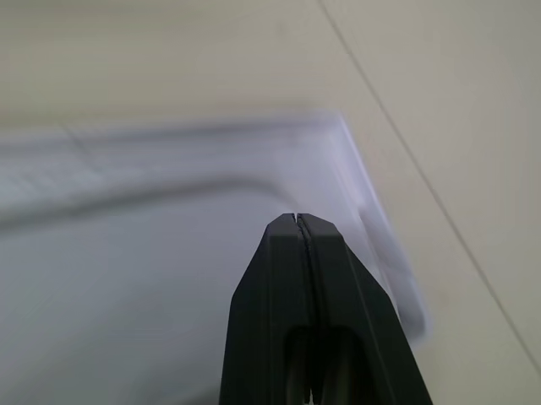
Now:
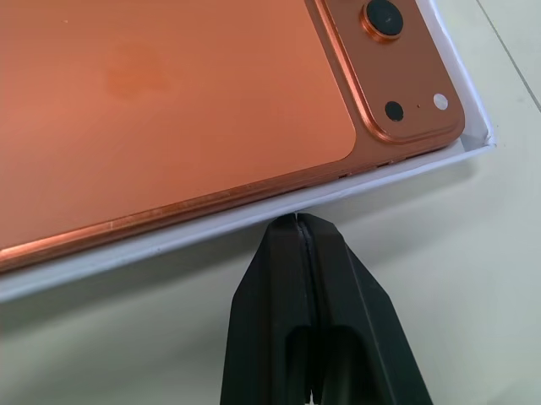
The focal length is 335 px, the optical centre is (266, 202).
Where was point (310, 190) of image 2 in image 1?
out of view
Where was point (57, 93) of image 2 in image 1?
out of view
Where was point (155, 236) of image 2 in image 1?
out of view
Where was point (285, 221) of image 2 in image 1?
on the gripper
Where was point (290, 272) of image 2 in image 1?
on the gripper
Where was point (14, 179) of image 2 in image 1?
out of view
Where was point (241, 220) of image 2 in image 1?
out of view
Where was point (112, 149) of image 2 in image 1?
out of view
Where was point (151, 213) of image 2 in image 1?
out of view
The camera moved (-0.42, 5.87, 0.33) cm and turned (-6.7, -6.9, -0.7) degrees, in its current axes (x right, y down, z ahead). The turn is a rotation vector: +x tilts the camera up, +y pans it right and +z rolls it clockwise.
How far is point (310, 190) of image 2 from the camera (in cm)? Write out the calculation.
Same point in image 1: out of view, so can't triangulate
Depth ≈ 9.6 cm
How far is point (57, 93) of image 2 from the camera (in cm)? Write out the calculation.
Same point in image 1: out of view, so can't triangulate
Depth ≈ 8.1 cm
